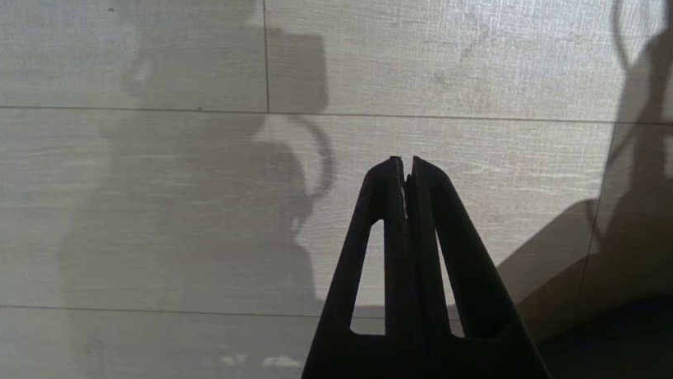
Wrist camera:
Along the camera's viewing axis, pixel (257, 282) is 50 cm out.
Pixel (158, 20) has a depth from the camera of 42 cm.
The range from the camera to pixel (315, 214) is 47 cm.
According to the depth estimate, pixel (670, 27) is 39 cm from the camera.
